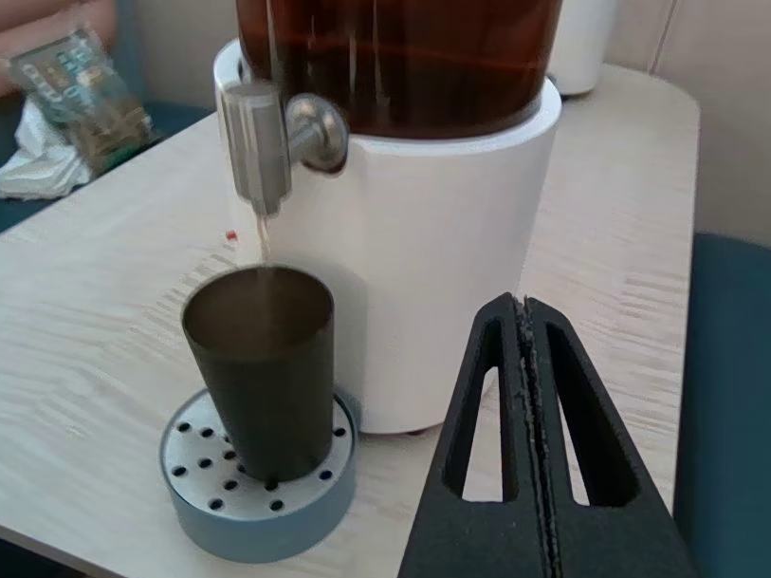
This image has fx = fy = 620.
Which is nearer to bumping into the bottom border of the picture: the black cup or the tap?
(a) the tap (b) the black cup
(b)
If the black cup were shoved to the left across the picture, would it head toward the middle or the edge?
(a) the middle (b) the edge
(b)
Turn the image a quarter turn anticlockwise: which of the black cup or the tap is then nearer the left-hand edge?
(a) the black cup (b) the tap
(b)
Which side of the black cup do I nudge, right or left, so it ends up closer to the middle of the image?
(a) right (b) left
(b)
